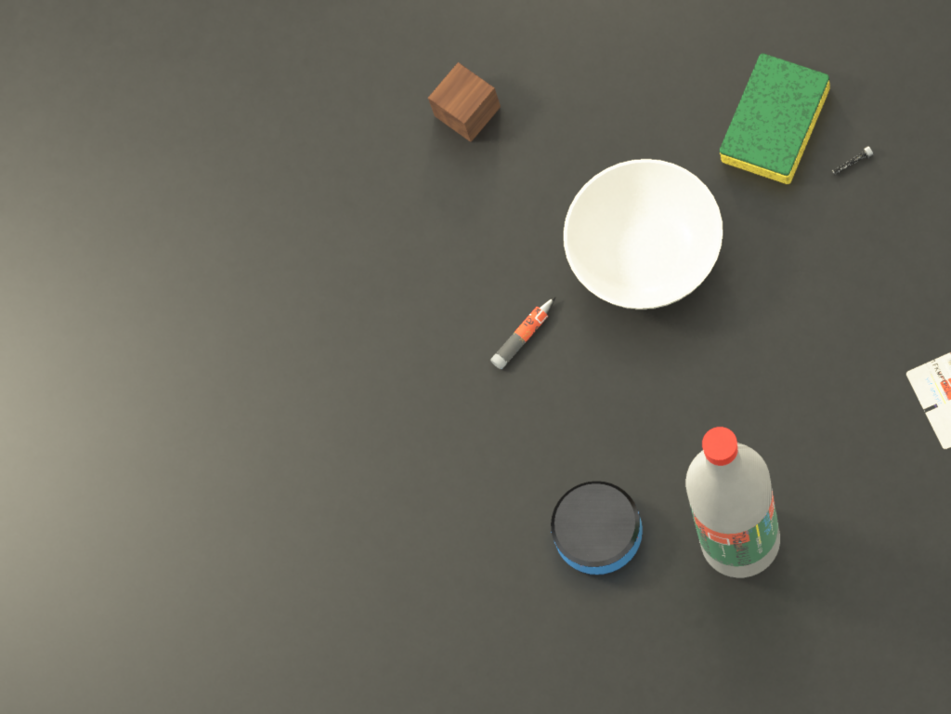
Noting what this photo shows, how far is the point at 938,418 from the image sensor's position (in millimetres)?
3209

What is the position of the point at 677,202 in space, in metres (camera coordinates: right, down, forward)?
(0.199, -0.152, 3.300)

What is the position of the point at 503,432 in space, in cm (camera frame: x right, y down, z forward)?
(2.8, 7.4, 326.4)

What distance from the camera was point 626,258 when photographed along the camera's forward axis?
3.301m

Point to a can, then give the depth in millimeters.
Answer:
(596,527), 3183 millimeters

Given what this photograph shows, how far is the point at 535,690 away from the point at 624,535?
0.169 m

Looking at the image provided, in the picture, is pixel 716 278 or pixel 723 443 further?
pixel 716 278

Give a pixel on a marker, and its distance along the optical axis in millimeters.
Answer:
(522, 335), 3279 millimeters

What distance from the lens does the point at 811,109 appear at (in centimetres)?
330.1

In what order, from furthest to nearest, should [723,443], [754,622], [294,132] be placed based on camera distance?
[294,132], [754,622], [723,443]

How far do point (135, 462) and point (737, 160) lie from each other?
2.177 ft

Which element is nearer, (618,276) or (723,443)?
(723,443)

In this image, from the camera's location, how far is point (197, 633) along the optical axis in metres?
3.239

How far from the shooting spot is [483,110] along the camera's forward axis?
3344 millimetres

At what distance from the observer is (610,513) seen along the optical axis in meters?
3.186

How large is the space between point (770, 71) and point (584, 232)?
0.246 metres

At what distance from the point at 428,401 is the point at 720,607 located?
13.98 inches

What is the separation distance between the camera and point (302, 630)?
3.225m

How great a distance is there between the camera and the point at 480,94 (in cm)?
333.2
